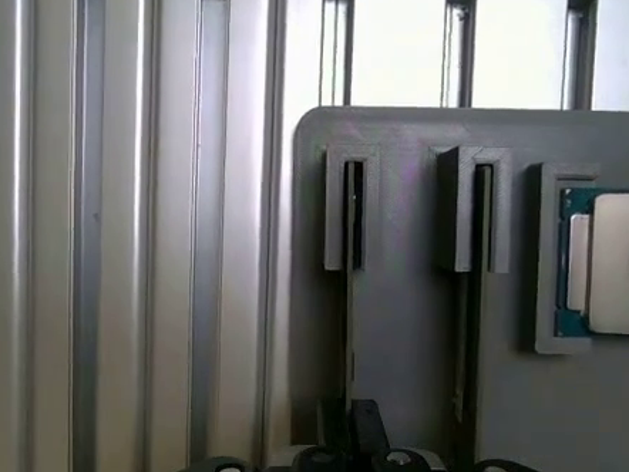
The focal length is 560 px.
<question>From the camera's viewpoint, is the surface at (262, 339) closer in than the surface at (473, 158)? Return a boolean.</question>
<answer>false</answer>
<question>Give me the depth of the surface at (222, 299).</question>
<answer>18.4 centimeters</answer>
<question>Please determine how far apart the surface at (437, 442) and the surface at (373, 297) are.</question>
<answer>5.2 centimeters</answer>
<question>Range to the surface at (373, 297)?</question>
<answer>17.9 centimeters</answer>
